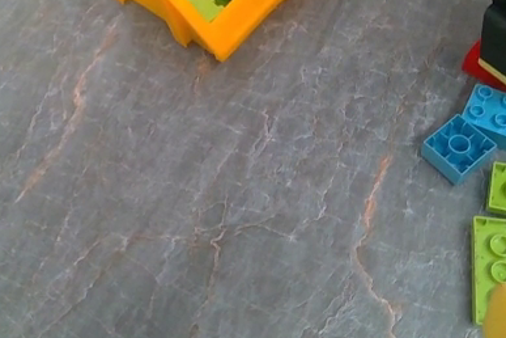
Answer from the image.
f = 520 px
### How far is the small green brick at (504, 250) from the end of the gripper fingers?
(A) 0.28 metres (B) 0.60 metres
(A)

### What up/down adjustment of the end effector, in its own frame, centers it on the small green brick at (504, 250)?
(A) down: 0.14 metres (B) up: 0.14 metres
(A)

